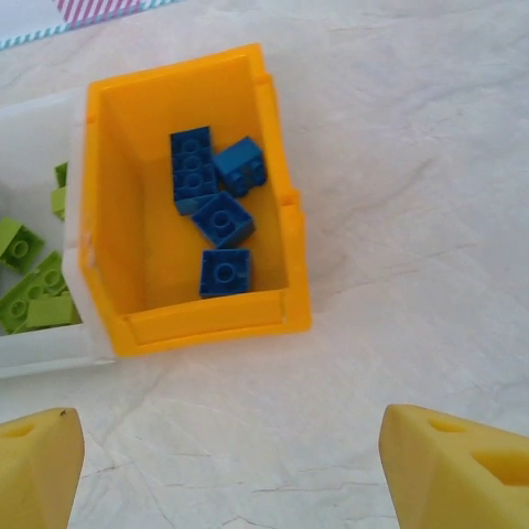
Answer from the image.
<question>Is the x-value of the blue lego near (224, 267) larger than that of the lime green lego near (13, 245) in the image?</question>
<answer>Yes</answer>
<question>Which direction in the picture, left or right, would the lime green lego near (13, 245) travel if it were pushed directly toward the gripper?</question>
<answer>Right</answer>
